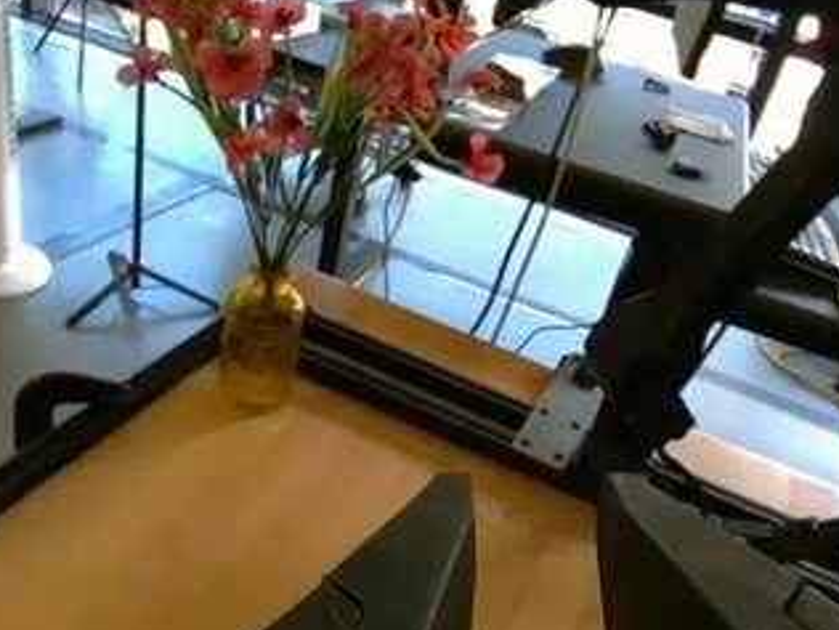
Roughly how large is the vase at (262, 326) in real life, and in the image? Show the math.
True span ≈ 12.1 cm
Edge pixels: (262, 269), (262, 408)
Apparent span = 408 - 269 = 139 px
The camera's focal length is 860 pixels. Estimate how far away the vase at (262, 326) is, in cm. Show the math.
Distance = focal length * true span / apparent span = 860 * 12.1 / 139 = 74.9 cm
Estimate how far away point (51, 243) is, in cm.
244.9
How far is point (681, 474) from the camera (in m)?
0.75
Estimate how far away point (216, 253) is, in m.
2.63
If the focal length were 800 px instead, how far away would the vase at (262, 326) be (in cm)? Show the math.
Distance = focal length * true span / apparent span = 800 * 12.1 / 139 = 69.6 cm
